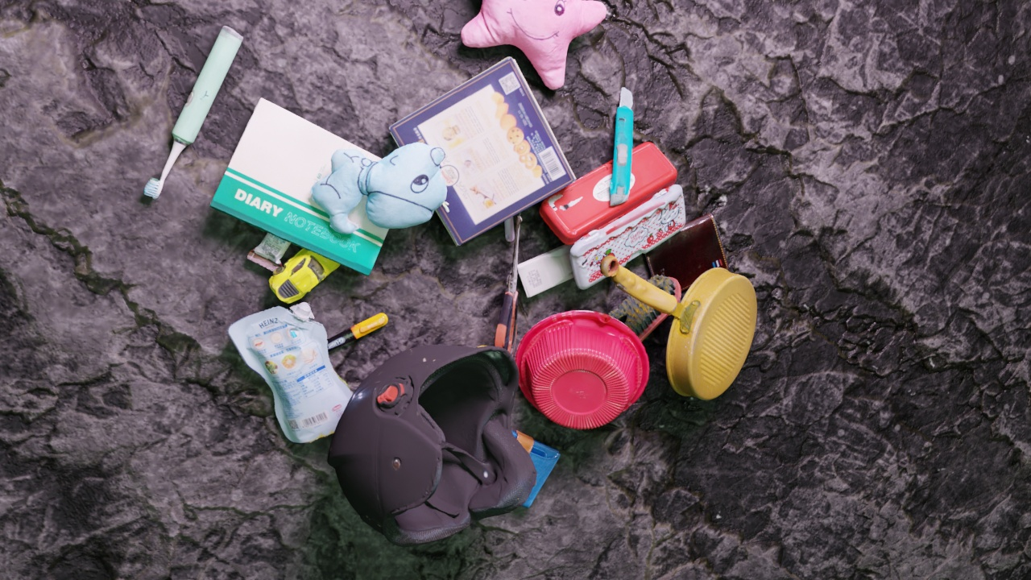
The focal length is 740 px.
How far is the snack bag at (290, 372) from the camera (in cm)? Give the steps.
Edges: (262, 310), (332, 433)
Actual size ≈ 18.6 cm
Size in pixels = sqrt((332 - 262)^2 + (433 - 310)^2) = 142 px
Depth = focal length * actual size / size in pixels = 740 * 18.6 / 142 = 96.9 cm
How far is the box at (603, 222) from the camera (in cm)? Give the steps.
Edges: (561, 241), (676, 170)
Actual size ≈ 18.9 cm
Size in pixels = sqrt((676 - 561)^2 + (241 - 170)^2) = 135 px
Depth = focal length * actual size / size in pixels = 740 * 18.9 / 135 = 103.6 cm
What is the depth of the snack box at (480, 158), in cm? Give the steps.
Edges: (437, 210), (558, 141)
Actual size ≈ 18.1 cm
Size in pixels = sqrt((558 - 437)^2 + (210 - 141)^2) = 139 px
Depth = focal length * actual size / size in pixels = 740 * 18.1 / 139 = 96.4 cm
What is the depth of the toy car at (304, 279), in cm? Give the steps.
Edges: (278, 299), (328, 258)
Actual size ≈ 8.2 cm
Size in pixels = sqrt((328 - 278)^2 + (299 - 258)^2) = 65 px
Depth = focal length * actual size / size in pixels = 740 * 8.2 / 65 = 93.4 cm
